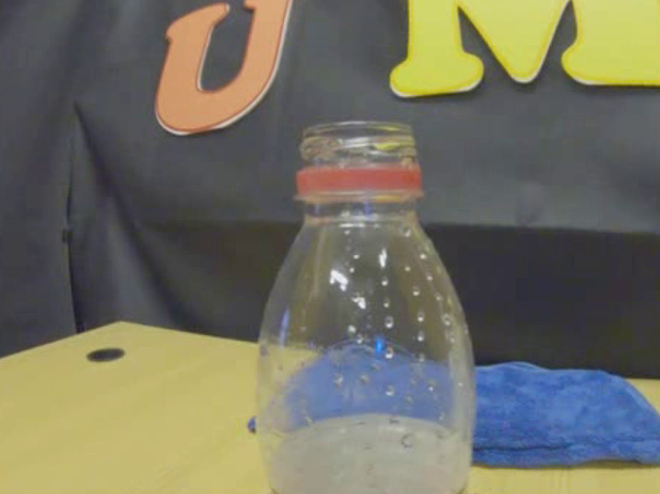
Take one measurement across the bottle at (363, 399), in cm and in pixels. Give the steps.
Physical size ≈ 4.9 cm
Edge pixels: (258, 395), (474, 404)
Apparent size = √((474 − 258)² + (404 − 395)²) = 216 px
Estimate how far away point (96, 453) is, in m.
0.317
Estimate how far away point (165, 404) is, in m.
0.430
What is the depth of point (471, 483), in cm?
30.6
